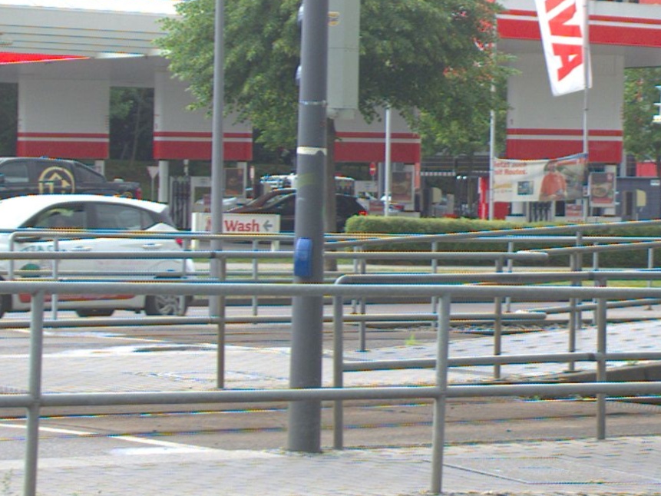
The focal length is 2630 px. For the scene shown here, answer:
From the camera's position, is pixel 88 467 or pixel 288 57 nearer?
pixel 88 467

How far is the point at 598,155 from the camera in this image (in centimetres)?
6684

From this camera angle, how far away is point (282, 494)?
37.2 feet

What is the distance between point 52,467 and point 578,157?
55.2m

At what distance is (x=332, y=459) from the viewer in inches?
497

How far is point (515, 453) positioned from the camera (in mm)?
13424

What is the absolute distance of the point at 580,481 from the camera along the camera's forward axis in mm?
12504

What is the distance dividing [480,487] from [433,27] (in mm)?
30576

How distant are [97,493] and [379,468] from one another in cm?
179

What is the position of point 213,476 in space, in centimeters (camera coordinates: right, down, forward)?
(-53, 103, 1194)

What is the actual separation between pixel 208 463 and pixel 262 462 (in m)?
0.26

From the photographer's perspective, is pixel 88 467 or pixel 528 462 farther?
pixel 528 462

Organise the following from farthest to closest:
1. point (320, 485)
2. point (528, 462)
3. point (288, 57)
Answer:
point (288, 57) > point (528, 462) > point (320, 485)

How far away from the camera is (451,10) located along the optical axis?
4227 cm

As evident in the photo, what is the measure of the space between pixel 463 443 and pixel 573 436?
820 mm

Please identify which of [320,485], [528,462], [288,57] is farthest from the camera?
[288,57]

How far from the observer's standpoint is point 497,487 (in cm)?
1190

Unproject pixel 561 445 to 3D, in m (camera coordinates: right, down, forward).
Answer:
(1.21, 1.03, 13.75)

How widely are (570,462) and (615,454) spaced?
1.25 feet

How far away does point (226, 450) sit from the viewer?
43.2ft

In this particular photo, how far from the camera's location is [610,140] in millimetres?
66774

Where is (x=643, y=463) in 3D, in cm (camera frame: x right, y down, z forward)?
(159, 109, 1336)
